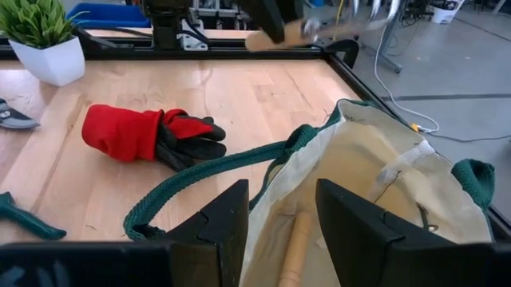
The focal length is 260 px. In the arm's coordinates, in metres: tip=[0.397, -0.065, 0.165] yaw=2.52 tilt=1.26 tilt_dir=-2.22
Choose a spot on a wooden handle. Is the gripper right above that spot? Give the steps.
Wooden handle: at (295, 240)
Where the gripper would land: below the image
Error right in the image ~ 0.039 m
Error up in the image ~ 0.069 m
Image right, in the arm's axes = (cos(yaw), sin(yaw)) = (cos(2.52), sin(2.52)) = (-0.813, 0.582)
Image up, in the arm's axes = (-sin(yaw), cos(yaw)) = (-0.582, -0.813)
Move = error right * image right + error up * image up = 0.039 * (-0.813, 0.582) + 0.069 * (-0.582, -0.813) = (-0.072, -0.033) m
New position = tip + move = (0.397, -0.065) + (-0.072, -0.033) = (0.325, -0.098) m
Length of the move = sqrt((-0.072)**2 + (-0.033)**2) = 0.079 m
Lined up (within 0.02 m)? 0.079 >= 0.02, so no
